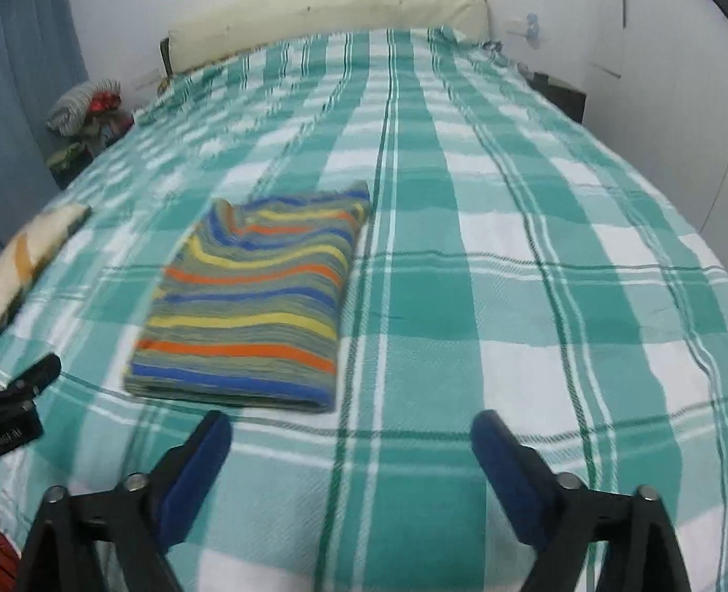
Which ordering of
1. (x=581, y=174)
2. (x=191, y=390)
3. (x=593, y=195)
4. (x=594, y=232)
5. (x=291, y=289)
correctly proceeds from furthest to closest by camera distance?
(x=581, y=174) > (x=593, y=195) > (x=594, y=232) > (x=291, y=289) > (x=191, y=390)

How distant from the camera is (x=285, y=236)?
1.093 ft

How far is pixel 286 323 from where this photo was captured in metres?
0.241

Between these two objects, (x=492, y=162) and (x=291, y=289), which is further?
(x=492, y=162)

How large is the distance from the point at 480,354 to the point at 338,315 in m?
0.114

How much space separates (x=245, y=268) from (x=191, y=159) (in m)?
0.470

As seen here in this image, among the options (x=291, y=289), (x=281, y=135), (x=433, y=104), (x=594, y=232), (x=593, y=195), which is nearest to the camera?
(x=291, y=289)

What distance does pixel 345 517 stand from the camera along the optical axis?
0.155 m

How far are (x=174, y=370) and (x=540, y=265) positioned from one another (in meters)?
0.337

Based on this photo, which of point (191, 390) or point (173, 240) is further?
point (173, 240)

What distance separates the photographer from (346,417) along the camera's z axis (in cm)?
19.9

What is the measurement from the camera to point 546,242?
0.988ft

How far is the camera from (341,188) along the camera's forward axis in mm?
391

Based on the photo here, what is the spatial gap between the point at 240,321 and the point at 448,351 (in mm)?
164

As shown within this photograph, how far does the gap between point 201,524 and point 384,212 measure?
0.331 metres

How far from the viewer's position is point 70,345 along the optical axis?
0.865 feet

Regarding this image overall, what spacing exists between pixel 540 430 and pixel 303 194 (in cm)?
36.0

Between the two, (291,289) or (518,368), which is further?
(291,289)

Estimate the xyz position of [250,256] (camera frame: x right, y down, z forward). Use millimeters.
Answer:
(-116, -42, 317)

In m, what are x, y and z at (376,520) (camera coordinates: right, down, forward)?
(0.009, 0.127, 0.152)

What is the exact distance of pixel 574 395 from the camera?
0.196 meters

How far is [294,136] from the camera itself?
572mm

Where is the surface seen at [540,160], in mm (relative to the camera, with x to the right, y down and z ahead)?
(283, -223, 431)
